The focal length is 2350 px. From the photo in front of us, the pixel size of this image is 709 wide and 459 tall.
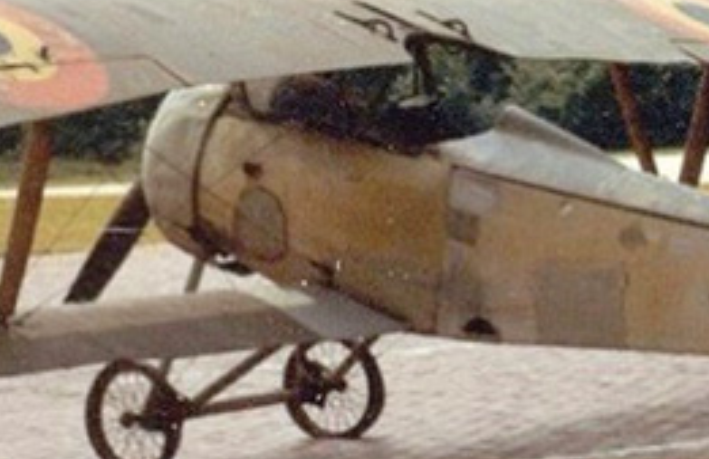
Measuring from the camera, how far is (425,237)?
14.6 meters

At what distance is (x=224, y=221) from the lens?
1540 cm

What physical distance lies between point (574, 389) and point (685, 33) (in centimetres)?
305

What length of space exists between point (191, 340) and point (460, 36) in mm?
2658

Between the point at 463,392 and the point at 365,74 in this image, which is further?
the point at 463,392

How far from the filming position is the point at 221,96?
15.5 m

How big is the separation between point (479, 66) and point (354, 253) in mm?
11867

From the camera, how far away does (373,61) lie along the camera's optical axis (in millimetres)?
13863

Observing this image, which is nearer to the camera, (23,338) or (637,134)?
(23,338)

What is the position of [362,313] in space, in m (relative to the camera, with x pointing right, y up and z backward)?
(0.05, -0.52, -14.65)

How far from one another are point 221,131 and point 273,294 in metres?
1.37

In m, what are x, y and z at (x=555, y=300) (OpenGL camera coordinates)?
(1.20, -0.42, -14.02)

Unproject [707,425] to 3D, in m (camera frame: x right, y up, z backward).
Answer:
(2.42, -1.34, -15.99)

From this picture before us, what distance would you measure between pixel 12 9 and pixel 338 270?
2.98 meters

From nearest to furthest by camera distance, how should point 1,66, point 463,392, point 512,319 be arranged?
point 1,66 → point 512,319 → point 463,392

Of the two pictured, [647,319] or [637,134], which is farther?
[637,134]

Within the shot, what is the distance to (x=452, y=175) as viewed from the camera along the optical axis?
1448 centimetres

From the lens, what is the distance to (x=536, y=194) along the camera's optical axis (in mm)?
14168

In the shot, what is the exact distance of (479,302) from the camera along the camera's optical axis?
14.4m

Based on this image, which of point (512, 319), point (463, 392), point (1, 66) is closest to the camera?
point (1, 66)

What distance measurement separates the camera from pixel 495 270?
14303 millimetres

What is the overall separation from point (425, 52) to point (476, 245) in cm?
141

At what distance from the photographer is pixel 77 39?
12.7 metres
